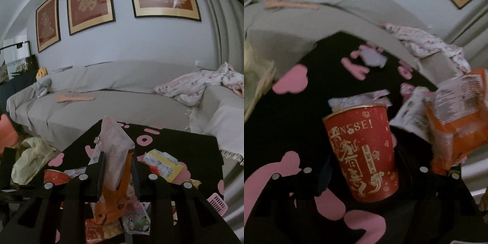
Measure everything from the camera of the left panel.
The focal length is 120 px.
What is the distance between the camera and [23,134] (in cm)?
130.6

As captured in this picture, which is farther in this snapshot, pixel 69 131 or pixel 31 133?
pixel 31 133

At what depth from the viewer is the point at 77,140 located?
0.447 metres

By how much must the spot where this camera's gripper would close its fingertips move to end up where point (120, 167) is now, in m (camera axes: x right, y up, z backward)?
(0.003, 0.000, 0.027)

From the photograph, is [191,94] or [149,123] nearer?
[149,123]

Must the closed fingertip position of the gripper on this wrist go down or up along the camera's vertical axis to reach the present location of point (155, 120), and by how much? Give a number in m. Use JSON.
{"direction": "up", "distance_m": 0.048}

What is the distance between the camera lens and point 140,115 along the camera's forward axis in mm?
642

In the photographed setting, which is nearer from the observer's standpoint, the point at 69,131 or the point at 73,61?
the point at 69,131

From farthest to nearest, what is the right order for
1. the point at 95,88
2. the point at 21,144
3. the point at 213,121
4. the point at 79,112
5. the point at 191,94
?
the point at 95,88 > the point at 79,112 > the point at 191,94 > the point at 21,144 > the point at 213,121

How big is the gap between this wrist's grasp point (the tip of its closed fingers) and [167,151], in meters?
0.257

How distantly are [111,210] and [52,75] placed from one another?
178.2 centimetres

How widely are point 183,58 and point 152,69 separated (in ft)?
1.307

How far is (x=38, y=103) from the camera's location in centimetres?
110.5

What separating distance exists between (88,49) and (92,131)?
125.0 cm

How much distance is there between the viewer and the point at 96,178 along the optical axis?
7.8cm

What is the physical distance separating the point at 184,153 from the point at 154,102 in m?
0.509

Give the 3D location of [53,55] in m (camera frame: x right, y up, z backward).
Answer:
(-1.110, 1.108, -1.442)

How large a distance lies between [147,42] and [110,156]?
123.9 centimetres

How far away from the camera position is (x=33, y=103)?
3.689ft

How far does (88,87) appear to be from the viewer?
1206 millimetres

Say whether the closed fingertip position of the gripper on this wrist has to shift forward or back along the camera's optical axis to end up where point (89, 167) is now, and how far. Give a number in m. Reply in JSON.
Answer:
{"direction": "back", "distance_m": 0.037}

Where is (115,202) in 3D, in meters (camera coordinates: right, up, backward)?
(-0.006, -0.084, -0.101)

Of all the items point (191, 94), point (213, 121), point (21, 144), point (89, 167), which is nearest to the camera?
point (89, 167)

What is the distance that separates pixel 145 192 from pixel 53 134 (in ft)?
3.110

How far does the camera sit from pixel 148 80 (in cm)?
94.6

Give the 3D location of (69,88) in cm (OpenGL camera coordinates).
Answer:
(-65.5, 42.3, -131.7)

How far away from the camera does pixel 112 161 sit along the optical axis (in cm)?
10.8
